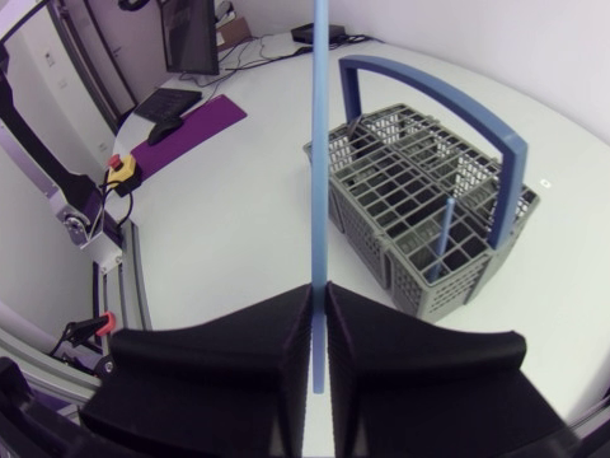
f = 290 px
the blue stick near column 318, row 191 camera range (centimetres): 10.1
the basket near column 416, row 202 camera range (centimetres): 23.0
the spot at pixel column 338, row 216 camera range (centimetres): 34.6
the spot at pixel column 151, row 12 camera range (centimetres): 274.7
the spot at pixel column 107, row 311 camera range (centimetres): 36.4
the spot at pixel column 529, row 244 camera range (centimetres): 28.8
